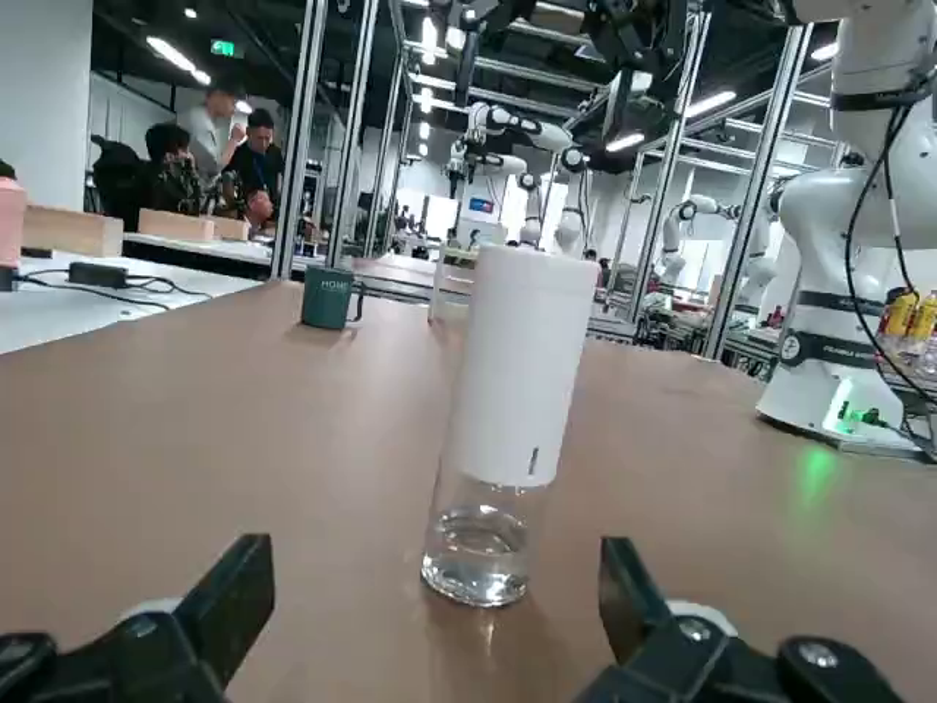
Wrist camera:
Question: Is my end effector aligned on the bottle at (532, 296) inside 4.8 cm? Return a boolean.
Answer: false

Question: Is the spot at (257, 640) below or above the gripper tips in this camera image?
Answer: below

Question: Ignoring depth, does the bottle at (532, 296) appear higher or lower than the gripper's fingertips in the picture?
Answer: higher

